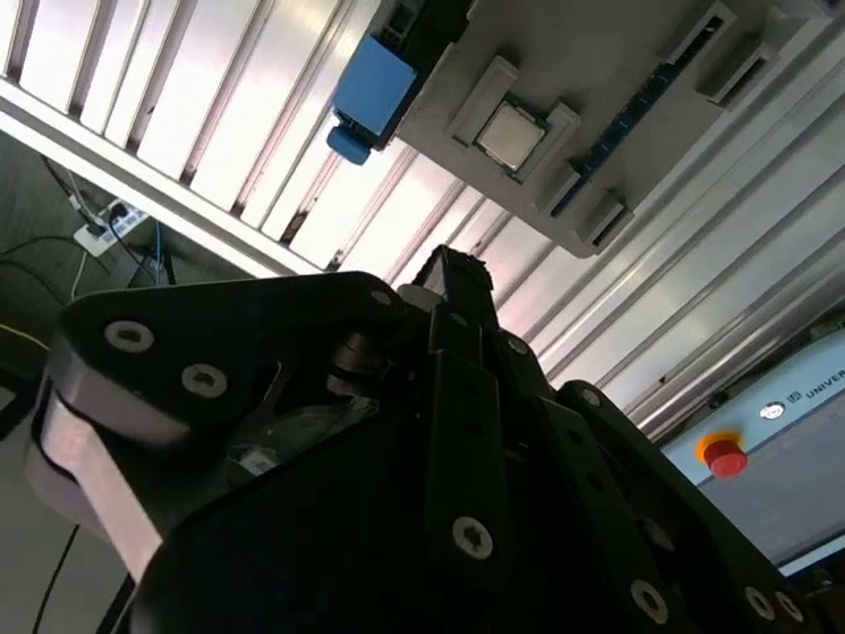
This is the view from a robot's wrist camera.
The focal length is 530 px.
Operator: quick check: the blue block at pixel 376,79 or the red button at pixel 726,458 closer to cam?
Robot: the blue block
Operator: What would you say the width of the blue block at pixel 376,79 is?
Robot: 2.1 centimetres
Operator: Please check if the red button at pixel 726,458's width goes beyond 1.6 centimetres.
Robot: yes
